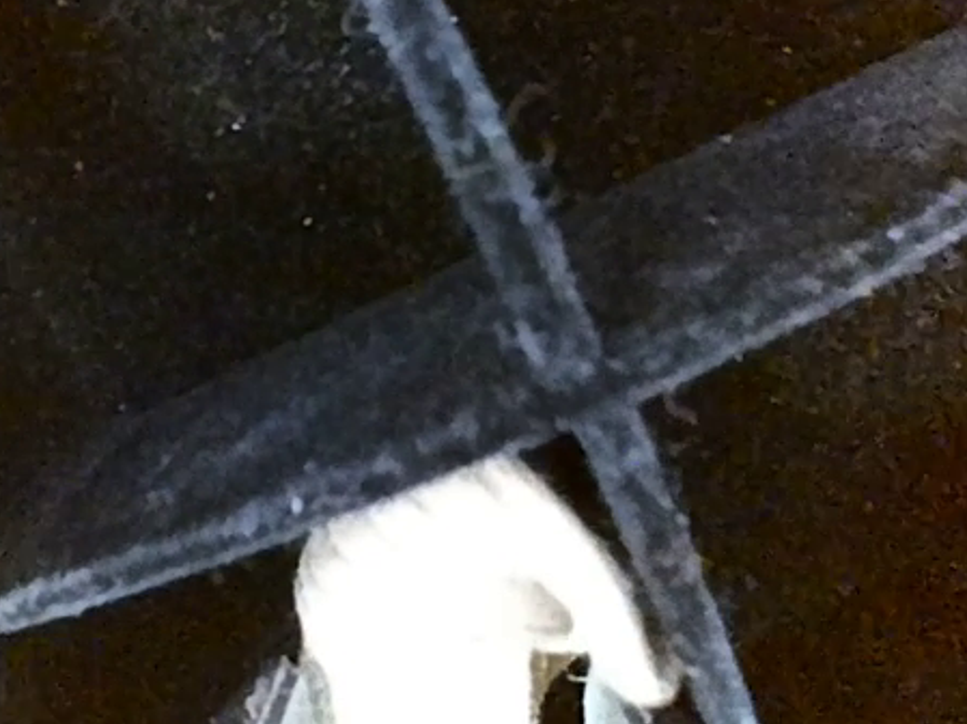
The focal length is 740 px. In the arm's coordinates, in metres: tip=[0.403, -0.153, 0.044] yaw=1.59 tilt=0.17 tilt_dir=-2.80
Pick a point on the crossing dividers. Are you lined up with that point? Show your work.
Crossing dividers: pixel (548, 337)
Going straight down, the gripper lands at: (448, 681)
Offset right in the picture: about 0.008 m
Offset up in the picture: about 0.057 m
Picture right, in the arm's axes = (cos(yaw), sin(yaw)) = (cos(1.59), sin(1.59)) = (-0.019, 1.000)
Picture up, in the arm's axes = (-sin(yaw), cos(yaw)) = (-1.000, -0.019)
Move = offset right * picture right + offset up * picture up = 0.008 * (-0.019, 1.000) + 0.057 * (-1.000, -0.019) = (-0.057, 0.007) m
Goal = tip + move = (0.403, -0.153) + (-0.057, 0.007) = (0.346, -0.146) m
Length of the move = sqrt((-0.057)^2 + 0.007^2) = 0.057 m
Lined up (within 0.02 m)? 0.057 >= 0.02, so no
